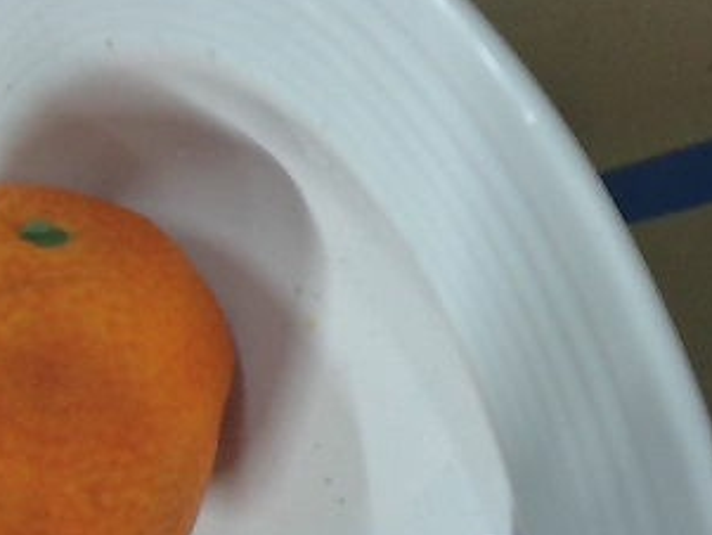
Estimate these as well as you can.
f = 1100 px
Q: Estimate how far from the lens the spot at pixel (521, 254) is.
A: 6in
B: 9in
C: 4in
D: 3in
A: C: 4in
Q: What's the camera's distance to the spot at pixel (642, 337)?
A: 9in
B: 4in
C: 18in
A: B: 4in
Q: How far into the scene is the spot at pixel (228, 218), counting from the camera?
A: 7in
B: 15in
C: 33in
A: A: 7in
